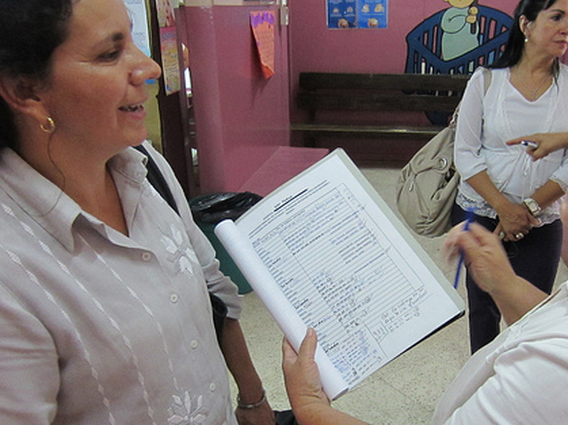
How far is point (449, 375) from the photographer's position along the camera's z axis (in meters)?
2.63

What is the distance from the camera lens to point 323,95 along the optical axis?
6.24 meters

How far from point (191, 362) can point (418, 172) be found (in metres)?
1.60

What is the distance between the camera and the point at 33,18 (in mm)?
841

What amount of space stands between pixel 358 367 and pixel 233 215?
2199 mm

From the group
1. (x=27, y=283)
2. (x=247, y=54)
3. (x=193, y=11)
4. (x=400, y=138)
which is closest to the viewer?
(x=27, y=283)

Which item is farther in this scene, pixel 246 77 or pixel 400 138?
pixel 400 138

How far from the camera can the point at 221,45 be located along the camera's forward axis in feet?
11.9

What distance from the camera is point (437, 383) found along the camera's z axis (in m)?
2.58

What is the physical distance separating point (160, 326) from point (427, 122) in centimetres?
562

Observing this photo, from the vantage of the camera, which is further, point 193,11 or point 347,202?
point 193,11

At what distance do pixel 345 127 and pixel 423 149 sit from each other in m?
3.78

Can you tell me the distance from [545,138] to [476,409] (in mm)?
1481

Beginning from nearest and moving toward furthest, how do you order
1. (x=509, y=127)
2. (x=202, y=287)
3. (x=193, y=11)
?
(x=202, y=287) → (x=509, y=127) → (x=193, y=11)

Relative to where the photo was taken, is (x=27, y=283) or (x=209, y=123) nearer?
(x=27, y=283)

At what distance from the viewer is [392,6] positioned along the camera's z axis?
5948mm

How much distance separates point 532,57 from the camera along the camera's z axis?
210 centimetres

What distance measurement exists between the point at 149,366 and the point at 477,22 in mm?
5772

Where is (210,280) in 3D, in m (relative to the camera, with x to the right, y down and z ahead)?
(-0.16, 0.15, 1.28)

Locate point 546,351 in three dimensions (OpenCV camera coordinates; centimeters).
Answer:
(34, 18, 69)

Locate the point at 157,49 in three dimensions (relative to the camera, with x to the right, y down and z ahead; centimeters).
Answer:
(-70, -92, 338)

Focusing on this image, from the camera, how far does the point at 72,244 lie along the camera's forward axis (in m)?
0.87

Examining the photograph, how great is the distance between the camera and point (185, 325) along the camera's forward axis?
0.99 m
